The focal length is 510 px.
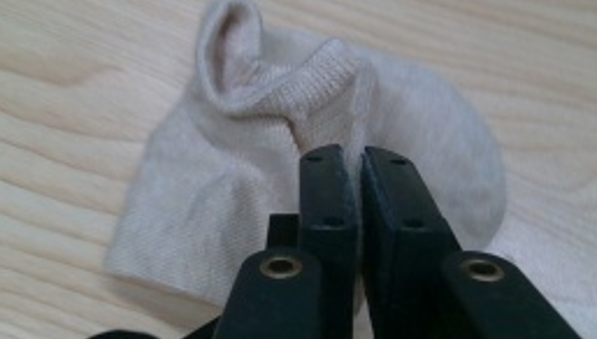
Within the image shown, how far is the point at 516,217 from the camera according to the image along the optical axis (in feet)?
0.45

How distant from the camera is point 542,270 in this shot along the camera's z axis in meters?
0.13

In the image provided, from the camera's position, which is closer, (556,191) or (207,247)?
(207,247)

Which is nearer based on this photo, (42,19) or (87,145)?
(87,145)

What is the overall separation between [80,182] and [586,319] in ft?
0.47

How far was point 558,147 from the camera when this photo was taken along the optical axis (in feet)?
0.48

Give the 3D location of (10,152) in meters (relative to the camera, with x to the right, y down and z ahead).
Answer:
(-0.085, -0.005, 0.150)

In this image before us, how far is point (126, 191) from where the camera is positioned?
143 millimetres

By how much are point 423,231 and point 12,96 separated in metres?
0.14

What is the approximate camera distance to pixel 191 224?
0.369 ft

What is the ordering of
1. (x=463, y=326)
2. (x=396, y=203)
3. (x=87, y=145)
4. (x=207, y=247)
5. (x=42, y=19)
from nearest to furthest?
1. (x=463, y=326)
2. (x=396, y=203)
3. (x=207, y=247)
4. (x=87, y=145)
5. (x=42, y=19)

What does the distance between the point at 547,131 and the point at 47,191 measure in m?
0.15

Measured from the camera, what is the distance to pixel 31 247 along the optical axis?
5.41 inches

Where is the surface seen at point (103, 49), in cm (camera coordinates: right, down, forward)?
(-6.3, -3.9, 16.5)

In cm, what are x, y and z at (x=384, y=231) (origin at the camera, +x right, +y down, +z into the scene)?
(1.4, 1.0, 8.0)

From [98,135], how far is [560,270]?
5.35 inches

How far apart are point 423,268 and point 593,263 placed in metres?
0.08

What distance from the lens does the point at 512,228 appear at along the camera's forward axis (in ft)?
0.44

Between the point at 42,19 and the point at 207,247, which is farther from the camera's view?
the point at 42,19

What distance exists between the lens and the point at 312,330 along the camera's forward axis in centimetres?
6.0

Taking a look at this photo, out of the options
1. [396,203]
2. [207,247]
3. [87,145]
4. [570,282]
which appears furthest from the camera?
[87,145]

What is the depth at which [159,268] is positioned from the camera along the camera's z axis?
0.373 ft

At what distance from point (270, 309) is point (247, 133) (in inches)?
2.59
